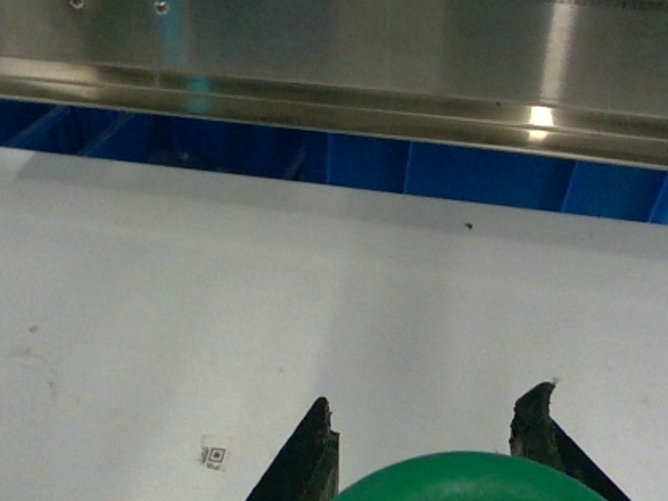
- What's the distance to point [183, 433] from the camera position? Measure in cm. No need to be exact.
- 35 cm from the camera.
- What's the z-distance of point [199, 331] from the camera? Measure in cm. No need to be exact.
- Close to 40 cm.
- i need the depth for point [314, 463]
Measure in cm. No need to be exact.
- I'd estimate 8 cm.
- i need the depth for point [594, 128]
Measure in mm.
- The depth is 364 mm.
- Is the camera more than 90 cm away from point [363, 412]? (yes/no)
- No
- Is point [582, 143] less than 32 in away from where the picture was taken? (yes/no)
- Yes
